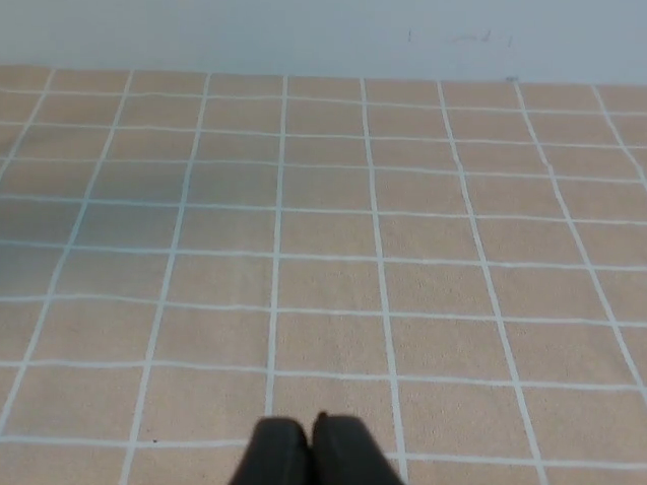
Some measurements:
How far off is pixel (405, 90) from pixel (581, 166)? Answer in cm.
They're about 12.4 centimetres apart.
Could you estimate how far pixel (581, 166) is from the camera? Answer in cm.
The camera is 50.9 centimetres from pixel (581, 166).
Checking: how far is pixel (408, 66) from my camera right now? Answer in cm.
That's 58.6 centimetres.
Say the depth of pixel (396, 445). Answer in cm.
It's roughly 33.0 centimetres from the lens.
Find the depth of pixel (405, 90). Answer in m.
Looks like 0.577 metres.
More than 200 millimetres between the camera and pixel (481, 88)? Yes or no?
yes
